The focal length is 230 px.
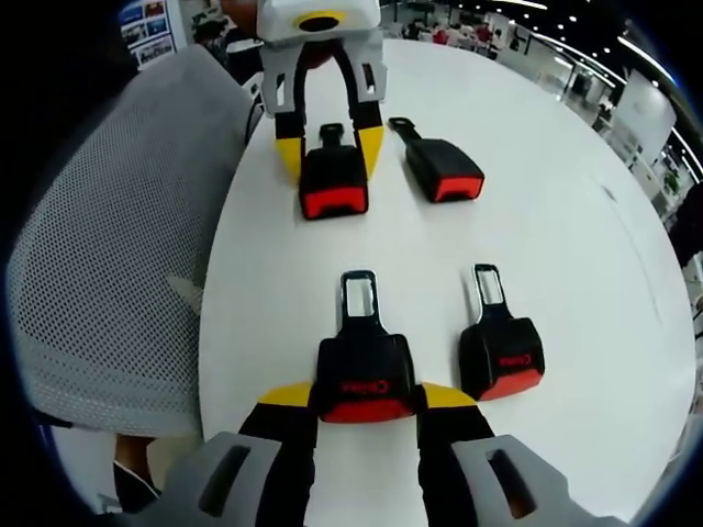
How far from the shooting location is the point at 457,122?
275mm

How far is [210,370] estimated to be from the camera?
133 mm

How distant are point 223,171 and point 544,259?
363 millimetres

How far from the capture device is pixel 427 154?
0.597ft

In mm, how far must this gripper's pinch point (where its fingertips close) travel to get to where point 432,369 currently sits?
44

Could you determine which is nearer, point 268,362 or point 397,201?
point 268,362

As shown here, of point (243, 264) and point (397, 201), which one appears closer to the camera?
point (243, 264)

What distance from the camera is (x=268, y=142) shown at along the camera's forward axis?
0.249 m

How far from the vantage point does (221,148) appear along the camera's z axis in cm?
22.6

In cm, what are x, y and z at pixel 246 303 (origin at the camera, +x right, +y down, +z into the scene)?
(-8.2, 2.4, 15.6)

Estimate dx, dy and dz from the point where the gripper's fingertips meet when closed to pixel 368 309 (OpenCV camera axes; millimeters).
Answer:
(2, -37, 26)

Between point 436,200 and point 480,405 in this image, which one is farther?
point 436,200

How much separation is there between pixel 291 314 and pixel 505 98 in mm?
687

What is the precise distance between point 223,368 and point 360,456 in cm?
11.0

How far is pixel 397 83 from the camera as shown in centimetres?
35.3

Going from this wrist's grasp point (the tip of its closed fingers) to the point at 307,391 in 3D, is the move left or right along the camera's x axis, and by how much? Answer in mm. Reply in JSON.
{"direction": "left", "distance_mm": 27}

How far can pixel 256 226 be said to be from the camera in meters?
0.187

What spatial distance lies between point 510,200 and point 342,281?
19.6cm

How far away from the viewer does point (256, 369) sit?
136mm

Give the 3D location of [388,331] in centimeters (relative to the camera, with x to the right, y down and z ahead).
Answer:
(1.9, 3.9, 14.7)

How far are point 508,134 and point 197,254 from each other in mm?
461

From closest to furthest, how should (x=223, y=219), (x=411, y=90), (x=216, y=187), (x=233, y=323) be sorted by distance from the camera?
(x=233, y=323), (x=223, y=219), (x=216, y=187), (x=411, y=90)

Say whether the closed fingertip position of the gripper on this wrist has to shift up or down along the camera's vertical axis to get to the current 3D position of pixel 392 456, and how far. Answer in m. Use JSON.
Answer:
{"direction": "down", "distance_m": 0.054}

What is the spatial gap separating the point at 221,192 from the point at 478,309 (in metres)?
0.282

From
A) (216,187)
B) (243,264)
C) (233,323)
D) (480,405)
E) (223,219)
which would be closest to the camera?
(480,405)

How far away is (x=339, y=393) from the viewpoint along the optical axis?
0.337 feet

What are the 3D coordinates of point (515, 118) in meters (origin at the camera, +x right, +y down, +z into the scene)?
(0.326, -0.319, 0.321)
